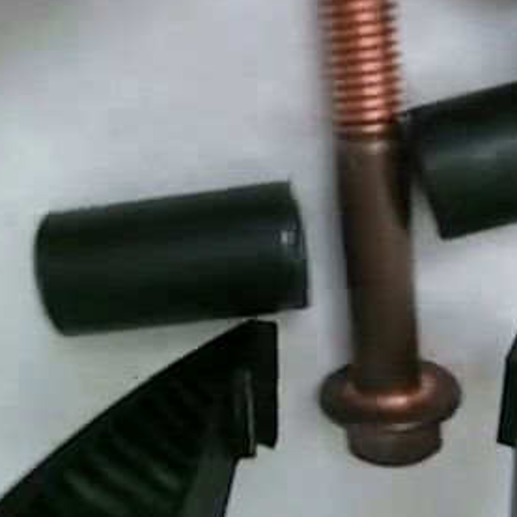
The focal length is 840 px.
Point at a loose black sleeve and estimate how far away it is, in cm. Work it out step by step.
Pixel: (172, 260)
Endpoints: (36, 279), (305, 243)
Size in pixels = √((305 - 36)² + (279 - 243)²) = 271 px
Physical size ≈ 3.8 cm
Depth = focal length · physical size / size in pixels = 840 · 3.8 / 271 = 11.8 cm
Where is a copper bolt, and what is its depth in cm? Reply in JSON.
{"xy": [364, 183], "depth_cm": 11.6}
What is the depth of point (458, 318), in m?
0.13
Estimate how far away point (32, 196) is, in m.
0.13
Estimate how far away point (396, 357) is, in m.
0.12
